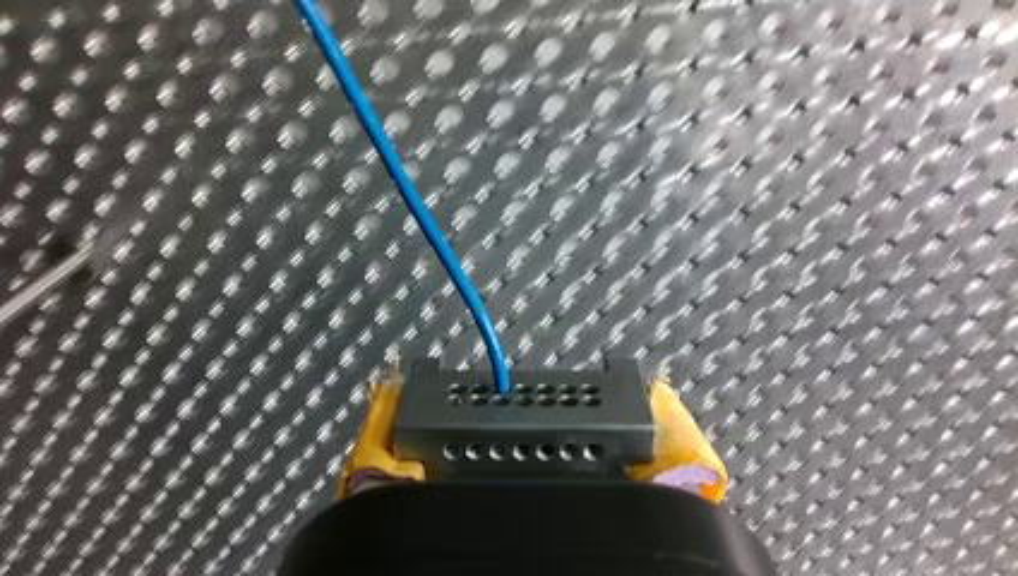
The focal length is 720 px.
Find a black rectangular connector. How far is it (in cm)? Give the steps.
Position in the image: (567, 428)
Edge pixels: (394, 421), (651, 418)
Span in pixels = sqrt((651 - 394)**2 + (421 - 418)**2) = 257 px
True span ~ 4.1 cm
Distance from the camera = focal length * true span / span in pixels = 720 * 4.1 / 257 = 11.5 cm
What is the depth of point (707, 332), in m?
0.316
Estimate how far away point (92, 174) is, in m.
0.282
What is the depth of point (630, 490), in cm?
8.3
